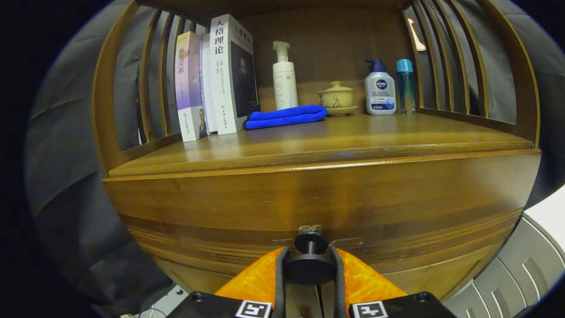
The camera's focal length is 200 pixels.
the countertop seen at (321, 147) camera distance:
5.7 inches.
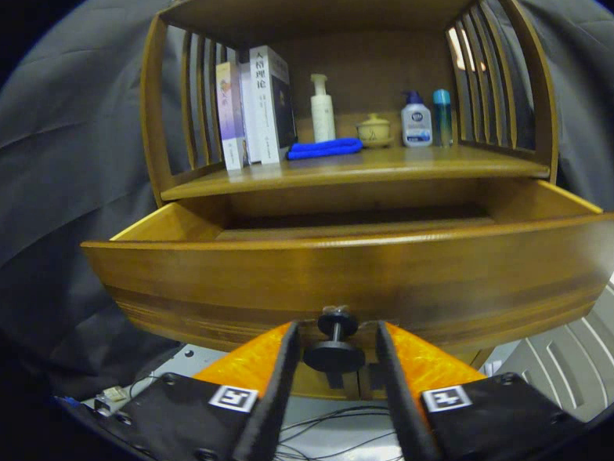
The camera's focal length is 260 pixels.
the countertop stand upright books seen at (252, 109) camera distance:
16.3 inches.
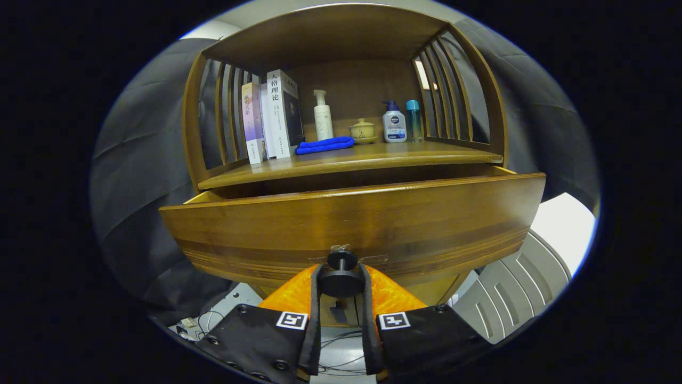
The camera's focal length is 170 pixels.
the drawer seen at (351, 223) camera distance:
5.3 inches.
